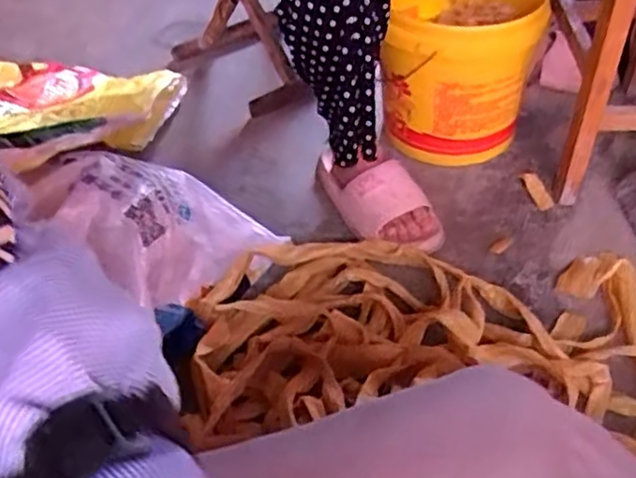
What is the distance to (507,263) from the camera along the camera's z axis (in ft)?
2.88

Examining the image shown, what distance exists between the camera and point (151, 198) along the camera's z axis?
28.98 inches

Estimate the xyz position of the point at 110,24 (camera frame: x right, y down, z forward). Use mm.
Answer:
(-423, -438, 1399)

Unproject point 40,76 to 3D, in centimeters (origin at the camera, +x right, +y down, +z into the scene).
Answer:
(-47.2, -27.8, 118.1)

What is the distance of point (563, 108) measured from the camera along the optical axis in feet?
3.54

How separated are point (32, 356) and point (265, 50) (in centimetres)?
101.0

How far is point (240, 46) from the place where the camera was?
4.080 ft

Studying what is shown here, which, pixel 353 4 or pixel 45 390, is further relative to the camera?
pixel 353 4

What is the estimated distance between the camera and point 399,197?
908 millimetres

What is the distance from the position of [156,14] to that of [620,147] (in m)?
1.16

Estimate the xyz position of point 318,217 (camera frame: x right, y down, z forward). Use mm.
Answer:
(2, -31, 986)

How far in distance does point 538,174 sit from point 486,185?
78 millimetres

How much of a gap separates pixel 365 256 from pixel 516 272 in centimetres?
19.9

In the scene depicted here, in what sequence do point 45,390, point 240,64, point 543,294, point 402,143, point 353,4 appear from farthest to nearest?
point 240,64 → point 402,143 → point 543,294 → point 353,4 → point 45,390

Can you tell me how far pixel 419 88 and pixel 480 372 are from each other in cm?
63.3

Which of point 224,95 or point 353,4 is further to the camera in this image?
point 224,95

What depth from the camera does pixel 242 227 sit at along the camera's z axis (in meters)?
0.88

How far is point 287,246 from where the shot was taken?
2.905ft

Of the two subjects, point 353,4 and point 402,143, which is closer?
point 353,4

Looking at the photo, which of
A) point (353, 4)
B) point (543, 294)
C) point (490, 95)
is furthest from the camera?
point (490, 95)

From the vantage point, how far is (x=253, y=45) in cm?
120.4

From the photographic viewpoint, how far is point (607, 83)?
0.80 meters

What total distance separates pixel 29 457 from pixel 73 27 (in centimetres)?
133.9
